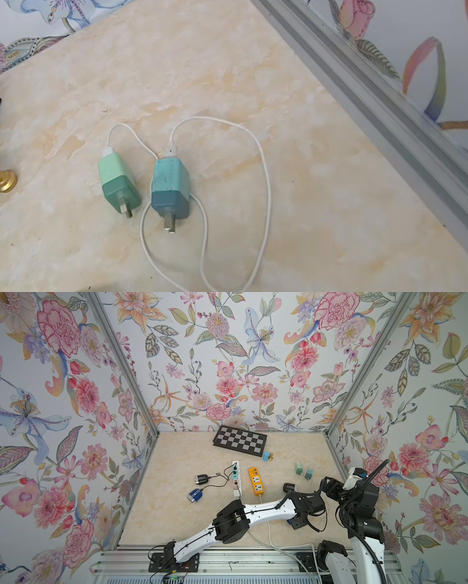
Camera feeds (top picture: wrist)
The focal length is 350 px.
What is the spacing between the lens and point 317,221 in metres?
0.326

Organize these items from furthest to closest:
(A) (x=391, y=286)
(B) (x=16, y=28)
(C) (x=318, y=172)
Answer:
(B) (x=16, y=28), (C) (x=318, y=172), (A) (x=391, y=286)

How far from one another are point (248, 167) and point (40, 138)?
0.924 ft

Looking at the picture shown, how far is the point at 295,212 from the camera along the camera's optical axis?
333mm

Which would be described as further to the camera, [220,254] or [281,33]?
[281,33]

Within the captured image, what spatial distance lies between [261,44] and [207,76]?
74mm

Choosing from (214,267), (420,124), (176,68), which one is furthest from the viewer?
(176,68)

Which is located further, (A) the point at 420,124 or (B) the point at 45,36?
(B) the point at 45,36

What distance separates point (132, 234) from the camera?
342 mm

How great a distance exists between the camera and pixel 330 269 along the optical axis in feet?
0.999

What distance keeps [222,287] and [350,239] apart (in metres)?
0.111

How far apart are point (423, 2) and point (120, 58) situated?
1.143 feet

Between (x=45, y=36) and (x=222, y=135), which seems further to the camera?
(x=45, y=36)

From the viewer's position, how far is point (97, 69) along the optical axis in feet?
1.577

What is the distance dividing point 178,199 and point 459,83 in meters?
0.272

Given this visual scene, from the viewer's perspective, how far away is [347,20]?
1.562 feet

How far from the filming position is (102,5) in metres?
0.565

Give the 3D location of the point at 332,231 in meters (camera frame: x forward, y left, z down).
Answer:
(0.321, -0.077, 0.067)

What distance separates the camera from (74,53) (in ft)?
1.679

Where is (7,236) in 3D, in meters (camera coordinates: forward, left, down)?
(0.360, 0.262, 0.099)

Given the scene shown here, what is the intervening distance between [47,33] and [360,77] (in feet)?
1.559

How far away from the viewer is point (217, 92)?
422 millimetres

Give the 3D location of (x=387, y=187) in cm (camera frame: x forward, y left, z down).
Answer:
(33.5, -12.3, 3.3)
